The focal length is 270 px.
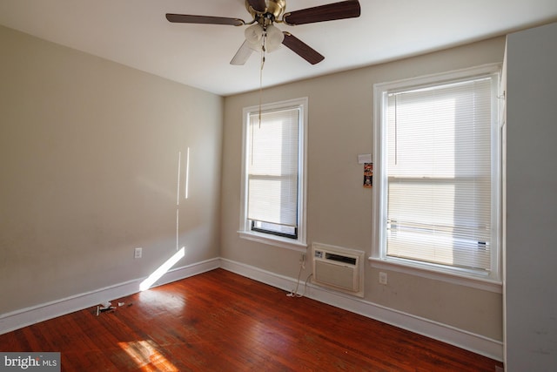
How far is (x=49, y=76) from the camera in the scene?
2.52 metres

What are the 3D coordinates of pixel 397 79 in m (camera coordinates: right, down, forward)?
(1.19, -1.06, 2.66)

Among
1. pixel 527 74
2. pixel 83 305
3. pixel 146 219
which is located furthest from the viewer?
pixel 146 219

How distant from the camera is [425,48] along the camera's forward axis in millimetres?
2414

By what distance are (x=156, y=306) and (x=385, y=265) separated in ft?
8.11

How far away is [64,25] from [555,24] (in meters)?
3.46

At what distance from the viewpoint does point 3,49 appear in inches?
89.3

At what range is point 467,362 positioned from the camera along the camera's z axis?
6.82ft

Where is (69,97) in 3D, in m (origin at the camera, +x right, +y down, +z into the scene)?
(-2.09, -0.89, 2.65)

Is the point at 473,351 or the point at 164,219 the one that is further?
the point at 164,219

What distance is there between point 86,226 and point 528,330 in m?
3.70

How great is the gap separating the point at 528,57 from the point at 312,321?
261 centimetres

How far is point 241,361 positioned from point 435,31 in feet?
9.94

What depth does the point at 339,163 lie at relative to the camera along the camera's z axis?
9.80 ft

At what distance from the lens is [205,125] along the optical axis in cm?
394

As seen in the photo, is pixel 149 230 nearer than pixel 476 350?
No

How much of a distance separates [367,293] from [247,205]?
1999mm

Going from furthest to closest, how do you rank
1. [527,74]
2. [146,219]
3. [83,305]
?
[146,219] → [83,305] → [527,74]

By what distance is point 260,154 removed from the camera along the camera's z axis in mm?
3797

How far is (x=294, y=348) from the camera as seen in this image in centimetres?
223

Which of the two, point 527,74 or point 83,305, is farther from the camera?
point 83,305

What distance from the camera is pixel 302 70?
2998mm

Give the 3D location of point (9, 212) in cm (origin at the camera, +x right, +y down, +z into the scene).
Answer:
(-236, 23, 233)
